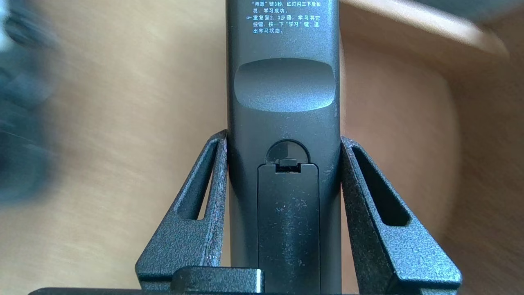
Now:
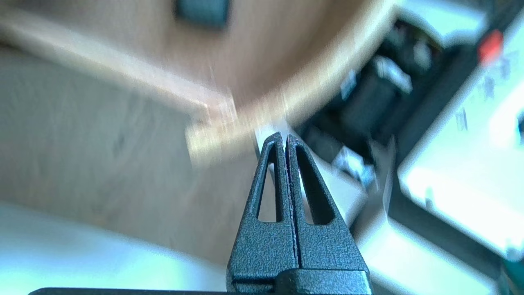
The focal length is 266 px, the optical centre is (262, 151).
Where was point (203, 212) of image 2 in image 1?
out of view
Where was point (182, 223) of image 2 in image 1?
out of view
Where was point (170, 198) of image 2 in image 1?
out of view
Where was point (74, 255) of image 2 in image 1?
out of view
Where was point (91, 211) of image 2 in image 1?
out of view
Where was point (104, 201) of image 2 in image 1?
out of view
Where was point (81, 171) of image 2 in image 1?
out of view
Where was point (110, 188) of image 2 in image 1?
out of view
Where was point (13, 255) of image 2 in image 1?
out of view
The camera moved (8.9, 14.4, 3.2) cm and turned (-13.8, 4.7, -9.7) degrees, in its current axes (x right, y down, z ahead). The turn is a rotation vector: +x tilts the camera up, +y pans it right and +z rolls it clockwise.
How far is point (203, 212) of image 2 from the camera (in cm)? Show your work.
Same point in image 1: out of view, so can't triangulate
Estimated depth ~ 85.9 cm
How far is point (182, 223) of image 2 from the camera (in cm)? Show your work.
Same point in image 1: out of view, so can't triangulate
Estimated depth ~ 86.1 cm
